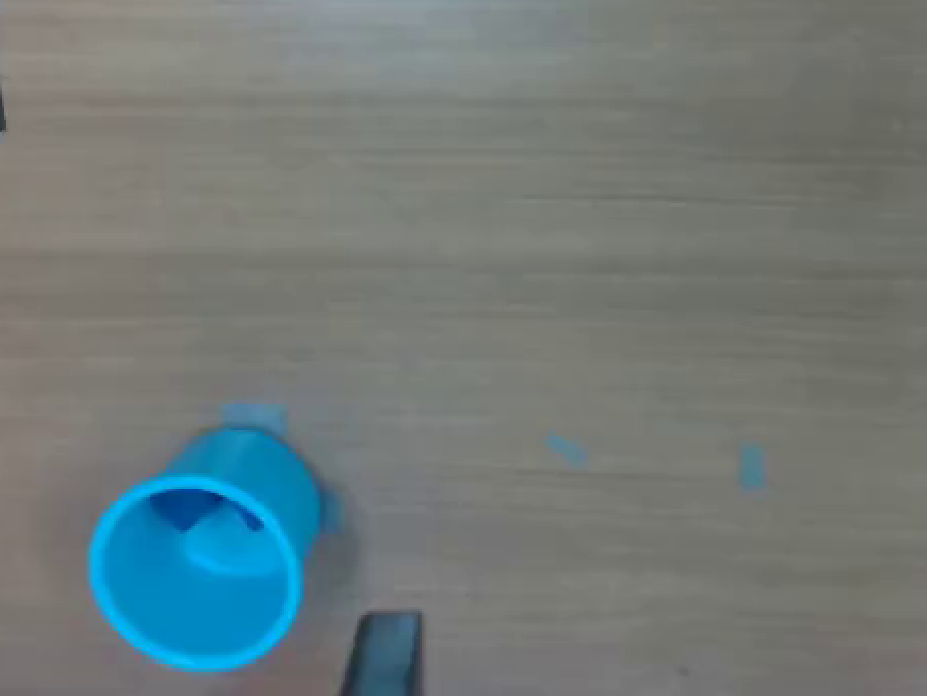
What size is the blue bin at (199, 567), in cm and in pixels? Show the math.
Actual span ≈ 9.5 cm
Opposite edges: (158, 476), (281, 638)
Span in the image = √((281 - 158)² + (638 - 476)²) = 203 px
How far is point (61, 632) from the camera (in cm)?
67.4
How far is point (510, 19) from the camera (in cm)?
57.0
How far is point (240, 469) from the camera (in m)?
0.585
